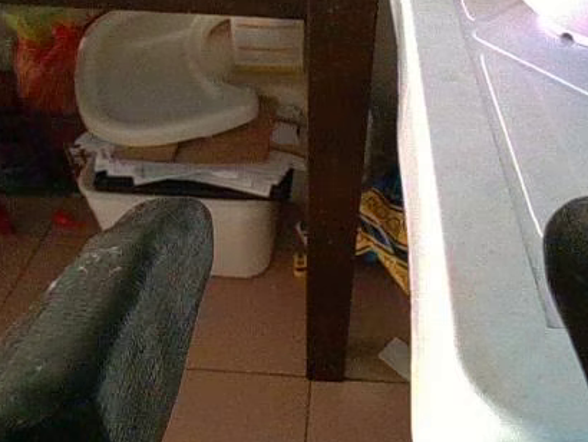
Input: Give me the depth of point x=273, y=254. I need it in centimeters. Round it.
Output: 112 centimeters
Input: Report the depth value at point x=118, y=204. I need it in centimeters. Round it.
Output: 98 centimeters
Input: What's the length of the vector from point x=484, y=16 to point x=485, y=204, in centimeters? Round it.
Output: 16 centimeters
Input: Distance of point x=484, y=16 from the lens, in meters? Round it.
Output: 0.29 meters
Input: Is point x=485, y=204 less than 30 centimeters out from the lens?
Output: yep
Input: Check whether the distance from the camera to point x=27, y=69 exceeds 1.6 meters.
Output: nope
